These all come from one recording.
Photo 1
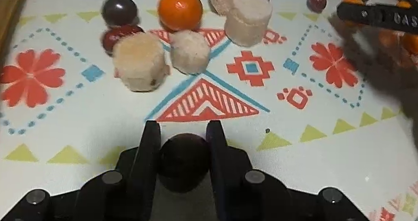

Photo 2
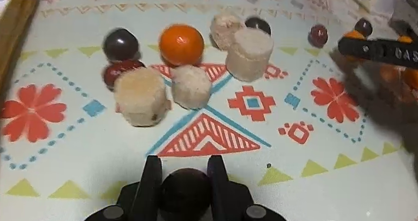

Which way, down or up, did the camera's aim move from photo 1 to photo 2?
Up
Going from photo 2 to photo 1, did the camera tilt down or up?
Down
